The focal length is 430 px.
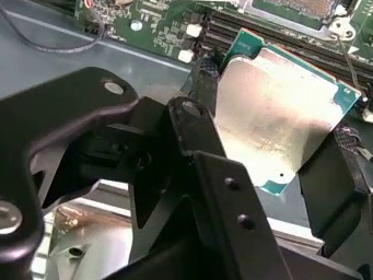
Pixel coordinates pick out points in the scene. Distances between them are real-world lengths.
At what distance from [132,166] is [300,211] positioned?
150 mm

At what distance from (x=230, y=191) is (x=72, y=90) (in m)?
0.043

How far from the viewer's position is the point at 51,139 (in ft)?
0.280

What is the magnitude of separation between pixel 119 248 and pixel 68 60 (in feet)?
0.747

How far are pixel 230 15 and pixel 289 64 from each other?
0.580 feet

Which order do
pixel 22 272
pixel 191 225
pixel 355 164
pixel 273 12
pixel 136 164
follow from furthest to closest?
1. pixel 273 12
2. pixel 355 164
3. pixel 136 164
4. pixel 191 225
5. pixel 22 272

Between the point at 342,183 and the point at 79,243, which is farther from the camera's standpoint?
the point at 79,243

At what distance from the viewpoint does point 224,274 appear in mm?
68

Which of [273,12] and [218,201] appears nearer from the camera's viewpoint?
[218,201]

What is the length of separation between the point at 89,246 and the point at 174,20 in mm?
254

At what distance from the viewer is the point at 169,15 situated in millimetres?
311

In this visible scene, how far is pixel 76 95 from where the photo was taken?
99 millimetres

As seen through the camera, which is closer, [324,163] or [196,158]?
[196,158]

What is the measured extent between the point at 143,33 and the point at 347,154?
0.220 meters

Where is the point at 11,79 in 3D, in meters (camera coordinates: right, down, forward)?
(-0.100, -0.035, 0.262)

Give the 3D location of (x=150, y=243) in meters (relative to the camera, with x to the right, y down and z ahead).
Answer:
(-0.008, 0.023, 0.098)

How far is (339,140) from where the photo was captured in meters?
0.141

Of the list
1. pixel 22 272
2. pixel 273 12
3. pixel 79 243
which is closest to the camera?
pixel 22 272

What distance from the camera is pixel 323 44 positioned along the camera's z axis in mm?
307

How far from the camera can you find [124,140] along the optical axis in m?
0.106

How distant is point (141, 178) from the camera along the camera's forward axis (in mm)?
111

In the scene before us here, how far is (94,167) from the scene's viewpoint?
0.352ft

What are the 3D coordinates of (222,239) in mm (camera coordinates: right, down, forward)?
(6, 17, 73)
